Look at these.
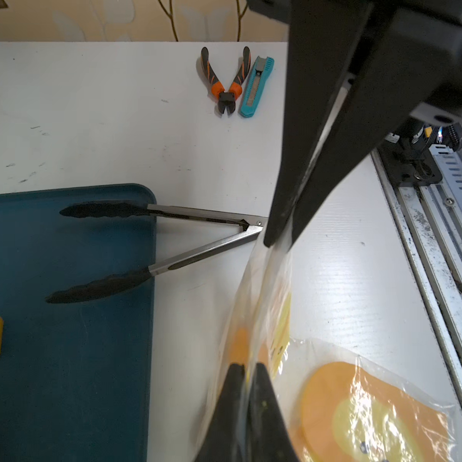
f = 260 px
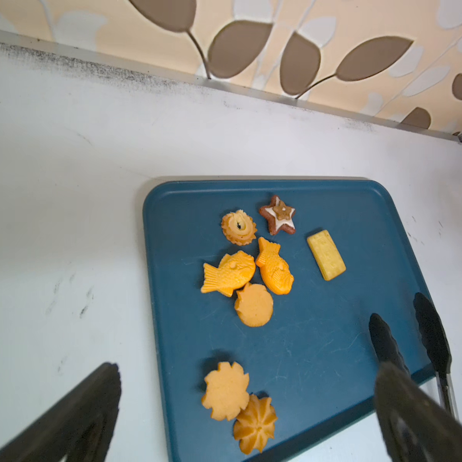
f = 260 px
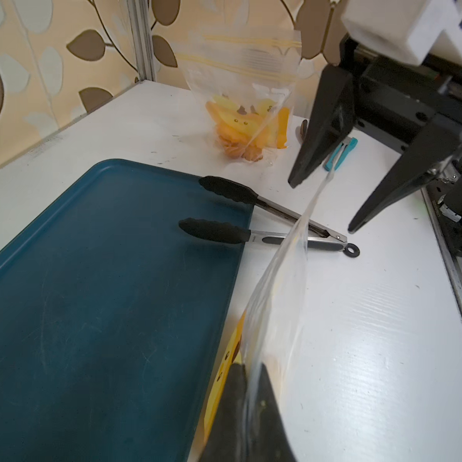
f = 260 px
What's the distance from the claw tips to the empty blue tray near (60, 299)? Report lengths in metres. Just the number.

0.267

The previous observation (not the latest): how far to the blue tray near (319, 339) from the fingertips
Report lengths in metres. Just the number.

0.221

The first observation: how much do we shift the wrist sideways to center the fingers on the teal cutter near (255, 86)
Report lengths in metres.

right: 0.012

